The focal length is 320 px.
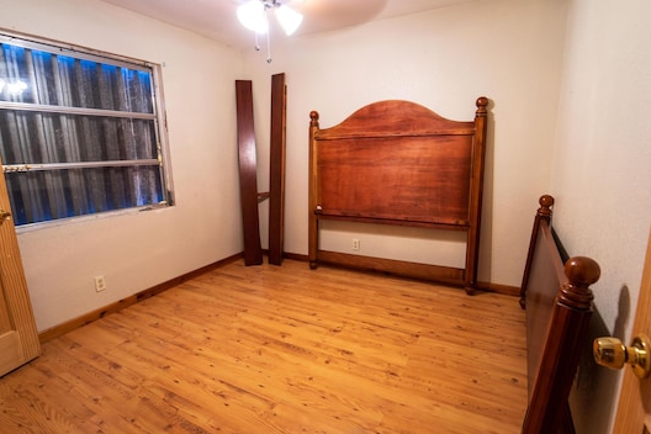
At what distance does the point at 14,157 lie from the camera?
7.00 ft

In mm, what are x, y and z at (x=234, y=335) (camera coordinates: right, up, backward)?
(-627, -827, -2279)

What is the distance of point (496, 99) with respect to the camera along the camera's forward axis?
260 cm

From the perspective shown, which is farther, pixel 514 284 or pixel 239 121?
pixel 239 121

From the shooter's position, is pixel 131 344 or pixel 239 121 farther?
pixel 239 121

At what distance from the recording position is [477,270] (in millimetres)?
2881

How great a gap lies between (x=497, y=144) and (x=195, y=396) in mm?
2765

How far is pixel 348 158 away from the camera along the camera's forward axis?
316cm

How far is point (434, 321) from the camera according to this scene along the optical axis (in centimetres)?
240

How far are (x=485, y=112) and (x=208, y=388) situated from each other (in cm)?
269

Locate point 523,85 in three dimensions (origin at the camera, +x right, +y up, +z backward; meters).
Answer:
(1.55, 1.03, -2.49)

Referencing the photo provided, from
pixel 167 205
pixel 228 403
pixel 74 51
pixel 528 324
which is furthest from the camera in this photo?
pixel 167 205

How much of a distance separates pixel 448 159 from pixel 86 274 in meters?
2.99

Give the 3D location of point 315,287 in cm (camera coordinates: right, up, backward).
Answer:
(-9, -67, -306)

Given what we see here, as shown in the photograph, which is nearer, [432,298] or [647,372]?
[647,372]

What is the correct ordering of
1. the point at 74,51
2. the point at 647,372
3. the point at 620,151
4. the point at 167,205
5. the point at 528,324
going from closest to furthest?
the point at 647,372 → the point at 620,151 → the point at 528,324 → the point at 74,51 → the point at 167,205

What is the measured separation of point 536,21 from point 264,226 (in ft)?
10.5

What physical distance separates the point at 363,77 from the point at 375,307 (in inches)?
83.3

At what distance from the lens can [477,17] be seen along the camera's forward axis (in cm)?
255

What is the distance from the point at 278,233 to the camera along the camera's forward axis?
3683 mm

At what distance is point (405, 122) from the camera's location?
2.88 meters

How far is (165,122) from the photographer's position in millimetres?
2968

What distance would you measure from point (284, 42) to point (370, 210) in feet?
6.47
